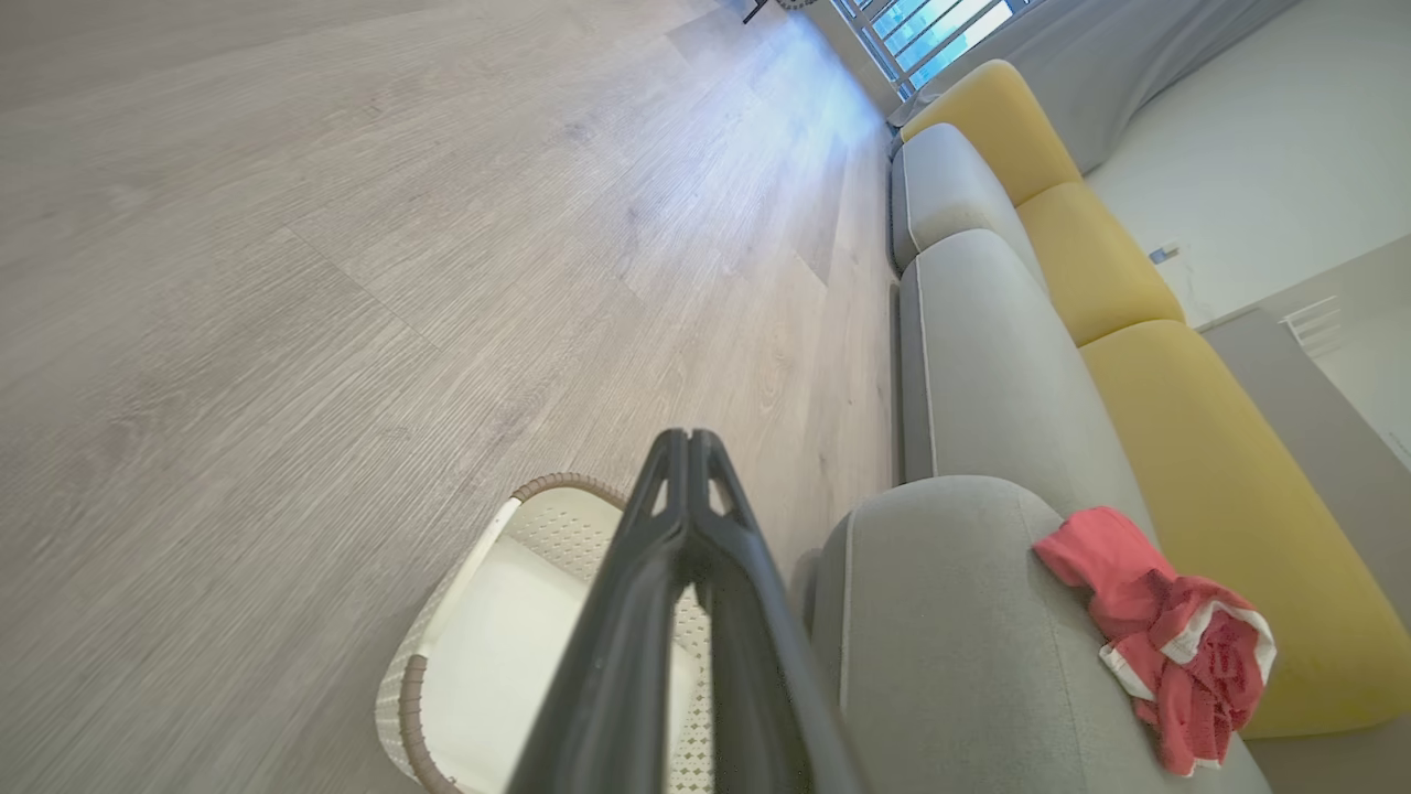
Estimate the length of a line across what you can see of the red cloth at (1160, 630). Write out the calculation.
Real size ~ 13.1 cm
Opposite edges: (1107, 663), (1230, 590)
Size in the image = sqrt((1230 - 1107)**2 + (663 - 590)**2) = 143 px
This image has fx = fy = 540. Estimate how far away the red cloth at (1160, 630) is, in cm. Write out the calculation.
Depth = focal length * real size / size in the image = 540 * 13.1 / 143 = 49.5 cm
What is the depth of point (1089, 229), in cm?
212.8
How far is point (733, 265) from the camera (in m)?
1.11
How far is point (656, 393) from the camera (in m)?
0.78
